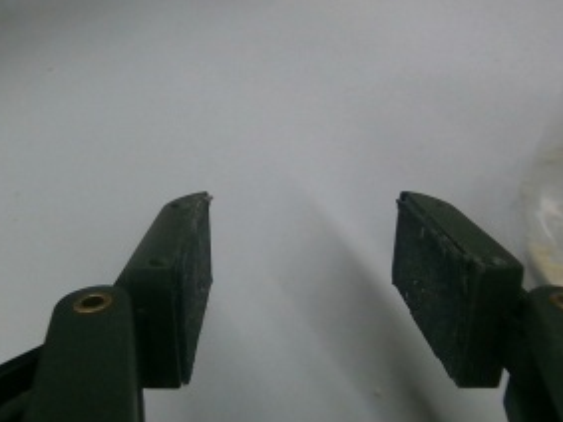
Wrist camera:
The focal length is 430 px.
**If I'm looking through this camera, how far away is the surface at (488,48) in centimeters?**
17 cm

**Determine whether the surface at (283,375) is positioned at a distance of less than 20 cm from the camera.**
yes

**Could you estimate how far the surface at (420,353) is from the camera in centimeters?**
12 cm

